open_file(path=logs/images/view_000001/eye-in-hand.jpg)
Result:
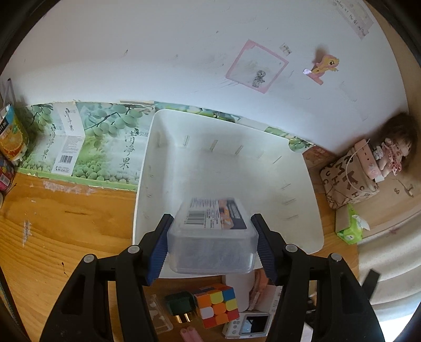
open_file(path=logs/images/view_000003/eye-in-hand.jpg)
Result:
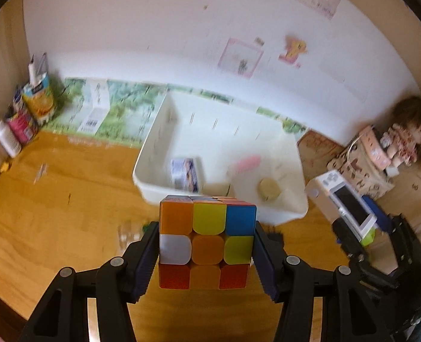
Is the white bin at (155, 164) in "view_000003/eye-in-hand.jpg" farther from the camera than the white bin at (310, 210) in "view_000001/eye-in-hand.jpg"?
yep
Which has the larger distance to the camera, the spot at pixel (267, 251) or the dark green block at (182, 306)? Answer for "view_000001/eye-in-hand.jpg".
dark green block at (182, 306)
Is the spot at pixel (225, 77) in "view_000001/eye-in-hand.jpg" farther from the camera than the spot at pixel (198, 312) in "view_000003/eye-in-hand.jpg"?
nope
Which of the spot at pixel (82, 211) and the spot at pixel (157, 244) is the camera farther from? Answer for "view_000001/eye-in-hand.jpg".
spot at pixel (82, 211)
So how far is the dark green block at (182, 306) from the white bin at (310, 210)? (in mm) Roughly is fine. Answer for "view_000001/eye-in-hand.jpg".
288
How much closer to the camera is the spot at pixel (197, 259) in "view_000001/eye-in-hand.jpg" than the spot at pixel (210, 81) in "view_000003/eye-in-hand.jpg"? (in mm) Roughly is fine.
273
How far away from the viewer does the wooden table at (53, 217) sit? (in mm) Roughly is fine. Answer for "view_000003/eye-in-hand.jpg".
253
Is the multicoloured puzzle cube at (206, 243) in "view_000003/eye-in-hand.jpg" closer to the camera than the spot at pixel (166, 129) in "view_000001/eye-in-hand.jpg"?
yep
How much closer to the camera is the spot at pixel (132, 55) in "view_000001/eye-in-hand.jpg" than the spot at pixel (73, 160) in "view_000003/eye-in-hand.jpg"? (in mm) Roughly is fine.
176
